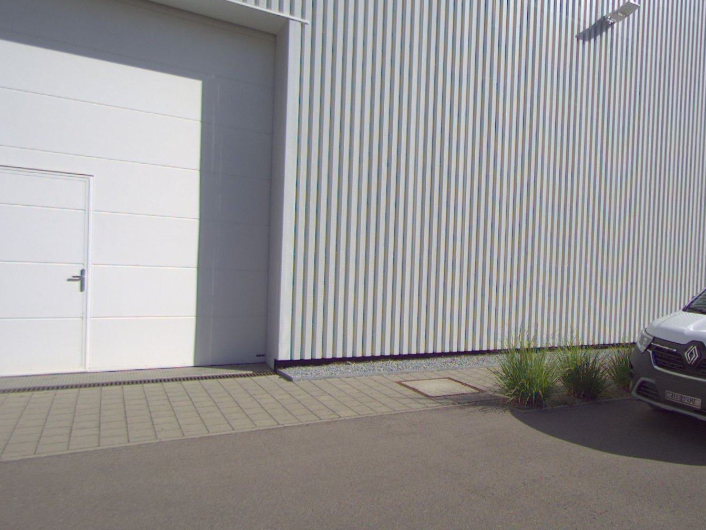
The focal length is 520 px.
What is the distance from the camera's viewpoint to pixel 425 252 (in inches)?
306

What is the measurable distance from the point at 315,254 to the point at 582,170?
5341 millimetres

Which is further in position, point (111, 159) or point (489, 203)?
point (489, 203)

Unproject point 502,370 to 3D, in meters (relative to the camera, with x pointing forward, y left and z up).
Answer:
(5.62, -1.68, -1.13)

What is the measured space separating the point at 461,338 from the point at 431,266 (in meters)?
1.25

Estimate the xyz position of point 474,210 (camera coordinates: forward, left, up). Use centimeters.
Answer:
(814, -195, 83)

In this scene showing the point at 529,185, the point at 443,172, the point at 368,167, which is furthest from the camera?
the point at 529,185

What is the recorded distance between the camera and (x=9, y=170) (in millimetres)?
6254

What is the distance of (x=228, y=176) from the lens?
23.7 ft

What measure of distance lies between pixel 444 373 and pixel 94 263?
454 centimetres

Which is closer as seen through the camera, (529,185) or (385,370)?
(385,370)

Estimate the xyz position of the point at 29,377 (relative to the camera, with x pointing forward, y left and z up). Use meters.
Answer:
(6.33, 3.66, -1.24)

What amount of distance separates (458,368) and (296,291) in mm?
2472

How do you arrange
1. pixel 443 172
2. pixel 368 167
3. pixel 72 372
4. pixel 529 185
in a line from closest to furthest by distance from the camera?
pixel 72 372 → pixel 368 167 → pixel 443 172 → pixel 529 185

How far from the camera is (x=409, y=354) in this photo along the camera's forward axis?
785cm

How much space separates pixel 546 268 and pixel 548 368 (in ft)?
12.1

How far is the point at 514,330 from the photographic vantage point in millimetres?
8483

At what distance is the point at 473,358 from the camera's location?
770cm

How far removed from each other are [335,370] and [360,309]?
1006 millimetres

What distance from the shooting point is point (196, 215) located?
23.2 feet

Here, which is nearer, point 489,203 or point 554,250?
point 489,203

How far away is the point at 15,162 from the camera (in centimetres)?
628

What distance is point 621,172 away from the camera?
9620 millimetres
